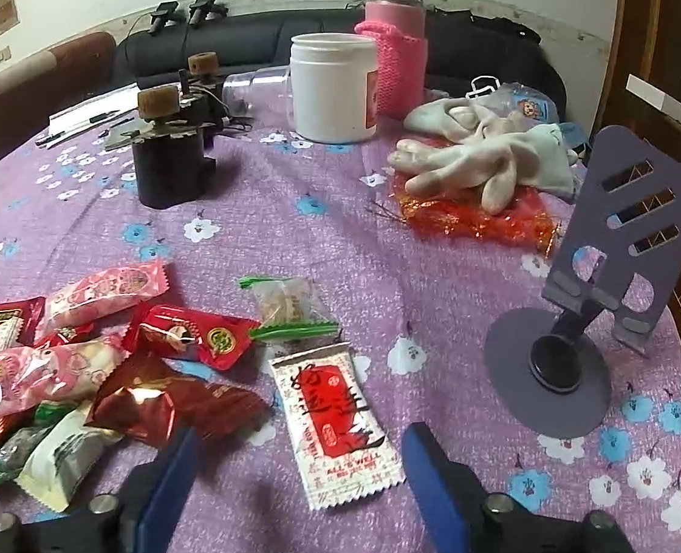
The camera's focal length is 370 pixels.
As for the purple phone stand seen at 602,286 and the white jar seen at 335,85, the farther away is the white jar.
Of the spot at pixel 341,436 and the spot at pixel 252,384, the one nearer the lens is the spot at pixel 341,436.
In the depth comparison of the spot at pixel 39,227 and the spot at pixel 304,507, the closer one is the spot at pixel 304,507.
